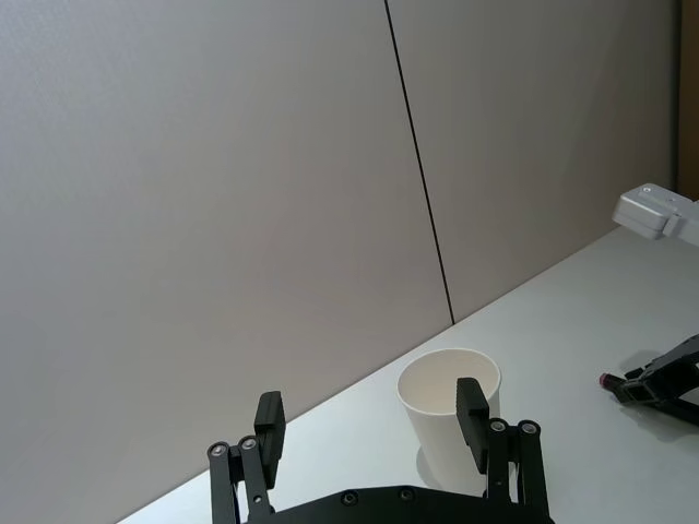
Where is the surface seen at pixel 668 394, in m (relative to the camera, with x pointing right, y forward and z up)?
(0.268, 0.358, -0.117)

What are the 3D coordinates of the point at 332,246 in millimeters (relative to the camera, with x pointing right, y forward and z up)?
(-22, 516, 11)

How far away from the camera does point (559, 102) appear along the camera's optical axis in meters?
0.647

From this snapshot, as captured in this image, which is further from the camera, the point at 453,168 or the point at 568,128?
the point at 568,128

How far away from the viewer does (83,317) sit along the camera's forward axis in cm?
40.2

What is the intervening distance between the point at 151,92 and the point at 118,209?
112 millimetres

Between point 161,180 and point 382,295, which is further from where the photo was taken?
point 382,295

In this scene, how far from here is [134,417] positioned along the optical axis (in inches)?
17.39

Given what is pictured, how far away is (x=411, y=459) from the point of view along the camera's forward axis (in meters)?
0.437

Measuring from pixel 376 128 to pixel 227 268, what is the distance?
23.7 centimetres

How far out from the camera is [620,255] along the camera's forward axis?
70.4cm

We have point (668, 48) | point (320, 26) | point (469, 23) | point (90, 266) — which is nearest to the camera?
point (90, 266)

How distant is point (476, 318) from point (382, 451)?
264 mm

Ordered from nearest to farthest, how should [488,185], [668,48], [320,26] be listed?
[320,26]
[488,185]
[668,48]

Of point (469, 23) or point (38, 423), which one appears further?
point (469, 23)

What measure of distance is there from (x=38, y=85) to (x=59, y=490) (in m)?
0.378

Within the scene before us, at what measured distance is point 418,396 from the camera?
39.2 cm

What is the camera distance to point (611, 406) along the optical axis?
17.12 inches

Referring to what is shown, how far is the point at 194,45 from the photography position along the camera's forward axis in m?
0.402

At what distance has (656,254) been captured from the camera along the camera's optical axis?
26.90 inches

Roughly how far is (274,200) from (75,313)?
22.0 centimetres

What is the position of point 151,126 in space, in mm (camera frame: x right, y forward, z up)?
(-186, 399, 121)

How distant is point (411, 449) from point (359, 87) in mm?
400
